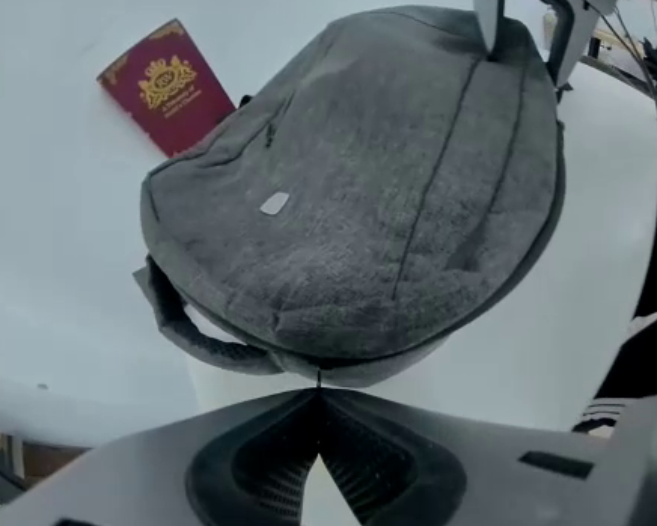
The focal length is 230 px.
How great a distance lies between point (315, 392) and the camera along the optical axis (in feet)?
0.318

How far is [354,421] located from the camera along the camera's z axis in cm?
7.4

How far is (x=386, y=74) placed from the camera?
5.48 inches

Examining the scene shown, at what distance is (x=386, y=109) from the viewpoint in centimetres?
14.2

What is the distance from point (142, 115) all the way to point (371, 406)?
1.640 ft

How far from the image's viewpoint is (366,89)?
14.9 centimetres

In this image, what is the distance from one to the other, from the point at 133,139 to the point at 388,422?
530 millimetres

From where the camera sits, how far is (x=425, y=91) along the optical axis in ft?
0.410

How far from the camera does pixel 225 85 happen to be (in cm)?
37.0

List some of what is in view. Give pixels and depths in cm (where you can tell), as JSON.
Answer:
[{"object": "carry handle", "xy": [190, 332]}, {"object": "red booklet", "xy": [168, 88], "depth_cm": 28.4}]

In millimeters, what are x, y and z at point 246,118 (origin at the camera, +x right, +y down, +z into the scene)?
(-96, -175, 240)

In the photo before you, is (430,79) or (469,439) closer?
(469,439)

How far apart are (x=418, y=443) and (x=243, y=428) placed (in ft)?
0.181

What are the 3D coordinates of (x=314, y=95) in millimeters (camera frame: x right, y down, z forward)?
(-11, -153, 183)

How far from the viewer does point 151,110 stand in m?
0.289

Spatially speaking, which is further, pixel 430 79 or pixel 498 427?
pixel 430 79

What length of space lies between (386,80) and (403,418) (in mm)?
200

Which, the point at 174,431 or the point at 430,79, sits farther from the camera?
the point at 430,79
